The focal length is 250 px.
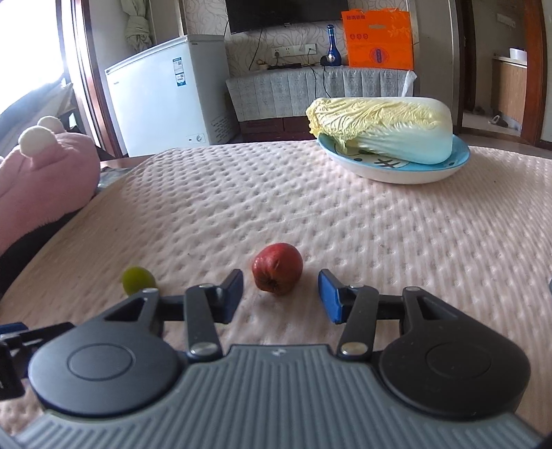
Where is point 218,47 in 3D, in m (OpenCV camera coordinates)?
(-0.458, -1.233, 1.595)

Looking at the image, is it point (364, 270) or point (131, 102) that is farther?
point (131, 102)

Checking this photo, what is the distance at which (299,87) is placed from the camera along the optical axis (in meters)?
1.48

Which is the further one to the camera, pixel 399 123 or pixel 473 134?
pixel 473 134

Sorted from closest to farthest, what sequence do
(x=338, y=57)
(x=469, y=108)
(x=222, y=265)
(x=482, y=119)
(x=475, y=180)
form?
(x=222, y=265) → (x=475, y=180) → (x=338, y=57) → (x=482, y=119) → (x=469, y=108)

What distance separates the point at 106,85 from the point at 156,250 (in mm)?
2189

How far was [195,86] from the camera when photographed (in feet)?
4.62

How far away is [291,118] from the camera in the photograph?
5.321 feet

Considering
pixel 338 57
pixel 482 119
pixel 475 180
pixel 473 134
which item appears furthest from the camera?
pixel 482 119

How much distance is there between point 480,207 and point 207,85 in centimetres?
170.0

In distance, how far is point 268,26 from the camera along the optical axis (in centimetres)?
156.0

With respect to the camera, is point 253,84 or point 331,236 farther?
point 253,84

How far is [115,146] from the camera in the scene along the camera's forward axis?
1.84m

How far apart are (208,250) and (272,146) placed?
0.767 feet

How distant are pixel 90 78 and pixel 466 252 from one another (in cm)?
240.0

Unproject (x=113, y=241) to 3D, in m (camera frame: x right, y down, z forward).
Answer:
(-0.183, 0.033, 0.238)

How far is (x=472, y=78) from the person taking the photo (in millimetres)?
2175

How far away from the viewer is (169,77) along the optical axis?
4.573 feet

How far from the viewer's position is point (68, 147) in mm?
267

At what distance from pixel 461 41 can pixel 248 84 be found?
166.5 centimetres

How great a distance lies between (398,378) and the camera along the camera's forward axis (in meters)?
0.04

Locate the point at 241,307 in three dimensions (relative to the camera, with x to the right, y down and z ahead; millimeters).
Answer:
(-26, 64, 162)

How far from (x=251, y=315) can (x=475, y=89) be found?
3623 millimetres
